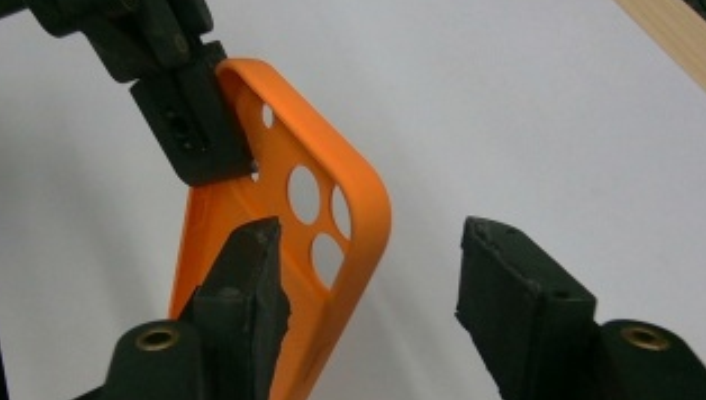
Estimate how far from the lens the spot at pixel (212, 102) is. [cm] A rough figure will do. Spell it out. Fourteen centimetres
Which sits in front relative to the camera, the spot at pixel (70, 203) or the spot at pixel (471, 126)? The spot at pixel (70, 203)
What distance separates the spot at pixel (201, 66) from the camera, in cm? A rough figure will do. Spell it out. Fourteen centimetres
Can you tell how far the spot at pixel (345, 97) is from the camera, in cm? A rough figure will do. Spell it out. Thirty-four centimetres
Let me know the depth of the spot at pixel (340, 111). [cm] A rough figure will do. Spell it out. Thirty-three centimetres
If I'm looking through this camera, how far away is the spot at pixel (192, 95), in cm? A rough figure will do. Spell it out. Fourteen centimetres
